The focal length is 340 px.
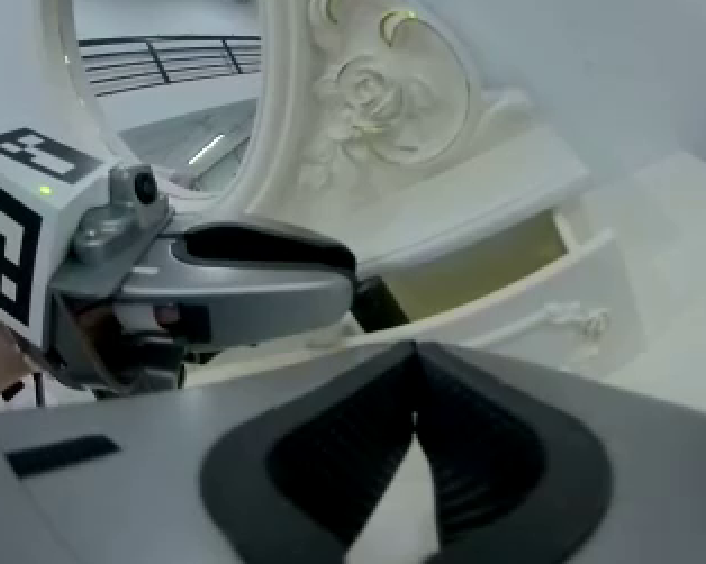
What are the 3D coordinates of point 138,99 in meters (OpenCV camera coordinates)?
(-2.794, -2.036, 3.605)

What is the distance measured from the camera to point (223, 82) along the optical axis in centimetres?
457.5

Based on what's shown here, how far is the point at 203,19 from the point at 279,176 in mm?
5848

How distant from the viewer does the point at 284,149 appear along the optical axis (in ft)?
1.083

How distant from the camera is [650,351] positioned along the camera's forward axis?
0.139 metres

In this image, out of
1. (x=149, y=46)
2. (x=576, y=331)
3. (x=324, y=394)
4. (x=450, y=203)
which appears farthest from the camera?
(x=149, y=46)

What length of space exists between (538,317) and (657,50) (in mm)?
285

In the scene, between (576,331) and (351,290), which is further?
(351,290)

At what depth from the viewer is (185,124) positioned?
4130 mm

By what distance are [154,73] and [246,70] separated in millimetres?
1671

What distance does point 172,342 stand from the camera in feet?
0.507

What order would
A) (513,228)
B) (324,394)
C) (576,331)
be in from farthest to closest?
(513,228) → (576,331) → (324,394)

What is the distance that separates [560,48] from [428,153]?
159 millimetres

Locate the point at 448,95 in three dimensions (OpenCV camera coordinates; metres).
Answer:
(0.077, -0.152, 0.242)

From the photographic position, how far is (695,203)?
0.554ft

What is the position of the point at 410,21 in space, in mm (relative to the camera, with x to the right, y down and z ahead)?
(39, -206, 214)

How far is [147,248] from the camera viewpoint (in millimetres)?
161

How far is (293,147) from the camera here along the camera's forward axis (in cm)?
33.0

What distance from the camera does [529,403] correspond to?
0.074 metres

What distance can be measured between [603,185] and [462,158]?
14.6 centimetres

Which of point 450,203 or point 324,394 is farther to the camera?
point 450,203

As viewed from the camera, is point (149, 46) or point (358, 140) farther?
point (149, 46)

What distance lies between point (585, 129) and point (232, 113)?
17.770ft
